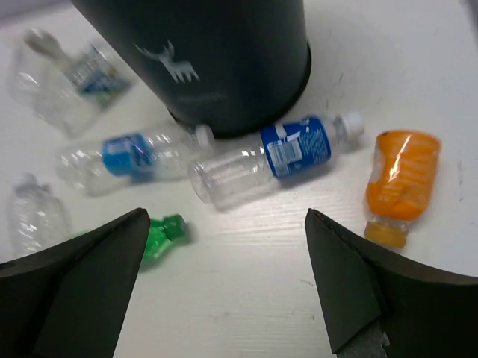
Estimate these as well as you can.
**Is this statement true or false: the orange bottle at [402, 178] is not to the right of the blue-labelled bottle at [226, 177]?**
false

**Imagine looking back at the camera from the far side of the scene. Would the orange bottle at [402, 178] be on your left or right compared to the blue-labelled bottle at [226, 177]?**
left

